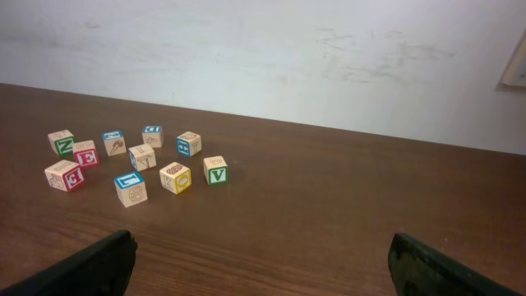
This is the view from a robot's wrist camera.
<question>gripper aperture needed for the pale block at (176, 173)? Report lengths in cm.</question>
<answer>To grasp the pale block at (176, 173), the gripper must open about 5cm.</answer>
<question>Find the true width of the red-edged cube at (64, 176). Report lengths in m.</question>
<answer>The real width of the red-edged cube at (64, 176) is roughly 0.05m.</answer>
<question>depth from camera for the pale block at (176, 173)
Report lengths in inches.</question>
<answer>From the viewpoint of this photo, the pale block at (176, 173) is 15in away.</answer>
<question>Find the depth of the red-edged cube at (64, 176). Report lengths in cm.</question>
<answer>The depth of the red-edged cube at (64, 176) is 36cm.</answer>
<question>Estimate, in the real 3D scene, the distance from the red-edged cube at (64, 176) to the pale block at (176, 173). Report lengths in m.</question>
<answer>Straight-line distance, the red-edged cube at (64, 176) to the pale block at (176, 173): 0.15m.</answer>
